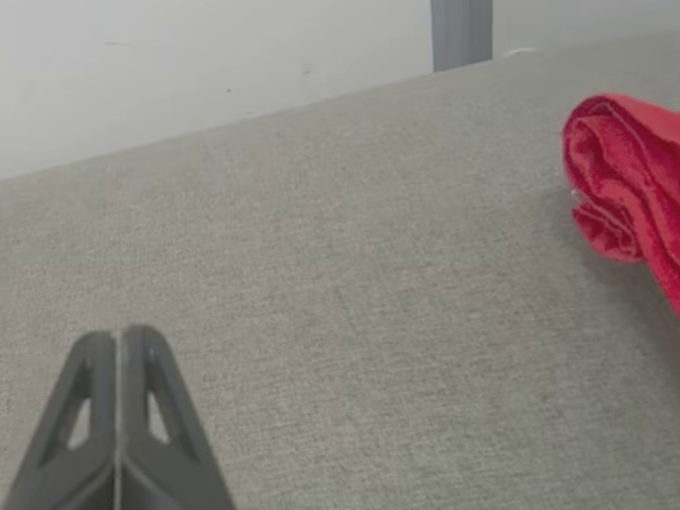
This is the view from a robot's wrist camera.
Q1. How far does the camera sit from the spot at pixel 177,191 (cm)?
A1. 38.5 cm.

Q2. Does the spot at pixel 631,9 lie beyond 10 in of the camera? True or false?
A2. True.

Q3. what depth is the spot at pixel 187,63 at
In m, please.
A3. 0.635 m.

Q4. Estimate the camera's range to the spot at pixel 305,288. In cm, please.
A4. 30.9 cm.

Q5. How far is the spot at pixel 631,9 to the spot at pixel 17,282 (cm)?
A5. 58.6 cm.

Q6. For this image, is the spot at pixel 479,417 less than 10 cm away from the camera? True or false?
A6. False.

